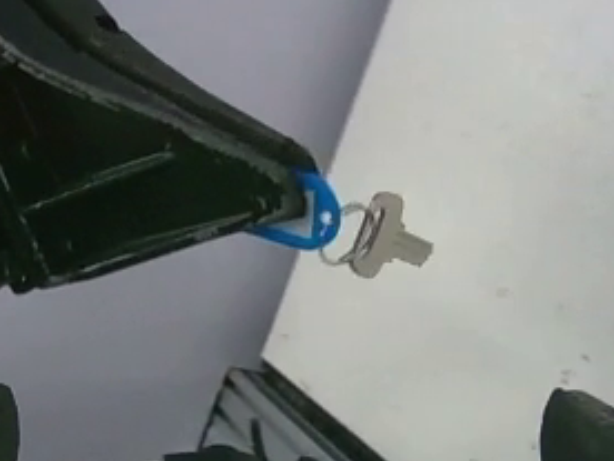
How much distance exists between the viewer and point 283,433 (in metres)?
0.728

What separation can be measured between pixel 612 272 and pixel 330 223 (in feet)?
0.969

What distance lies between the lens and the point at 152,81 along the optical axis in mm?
242

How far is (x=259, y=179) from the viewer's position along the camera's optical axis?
22.7 cm

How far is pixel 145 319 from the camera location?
2.672ft

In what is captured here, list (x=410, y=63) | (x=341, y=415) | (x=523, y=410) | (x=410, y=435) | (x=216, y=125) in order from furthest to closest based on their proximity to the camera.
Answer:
(x=410, y=63) → (x=341, y=415) → (x=410, y=435) → (x=523, y=410) → (x=216, y=125)

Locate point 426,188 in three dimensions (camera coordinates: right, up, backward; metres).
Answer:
(0.089, 0.031, -0.665)

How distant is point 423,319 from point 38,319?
1.177 ft

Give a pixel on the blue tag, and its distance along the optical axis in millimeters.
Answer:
(325, 223), 233 millimeters

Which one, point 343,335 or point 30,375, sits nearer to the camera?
point 343,335

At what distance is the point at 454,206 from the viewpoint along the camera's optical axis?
626 millimetres

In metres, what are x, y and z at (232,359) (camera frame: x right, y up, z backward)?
(-0.073, -0.128, -0.857)

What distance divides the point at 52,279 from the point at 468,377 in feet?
1.189

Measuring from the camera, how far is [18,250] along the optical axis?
0.819ft

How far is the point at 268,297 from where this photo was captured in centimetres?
85.8

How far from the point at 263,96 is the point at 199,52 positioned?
2.88 inches

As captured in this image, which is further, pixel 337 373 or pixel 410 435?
pixel 337 373

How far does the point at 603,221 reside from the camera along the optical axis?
19.54 inches
